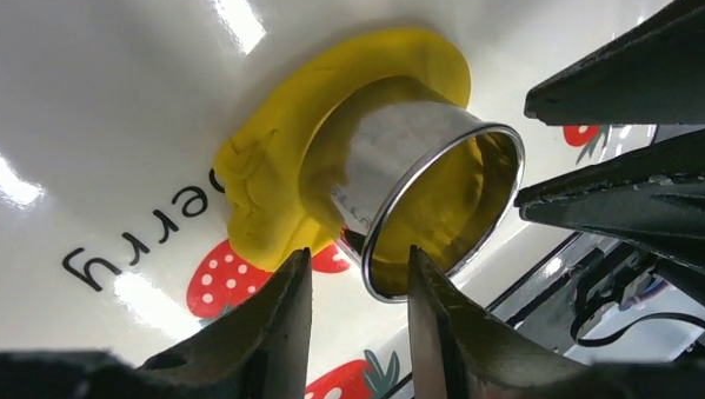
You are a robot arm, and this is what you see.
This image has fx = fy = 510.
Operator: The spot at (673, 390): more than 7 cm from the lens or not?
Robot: no
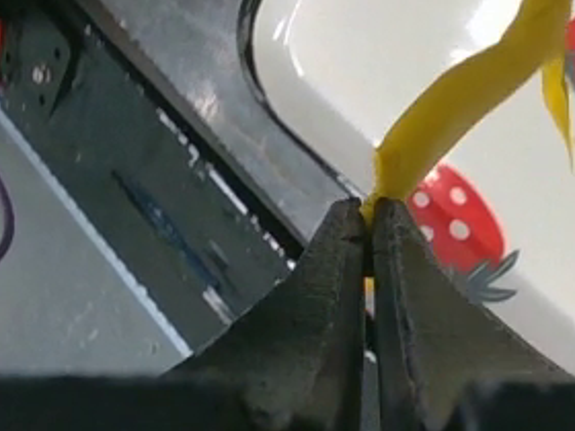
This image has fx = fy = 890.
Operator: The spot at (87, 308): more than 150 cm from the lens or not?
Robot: no
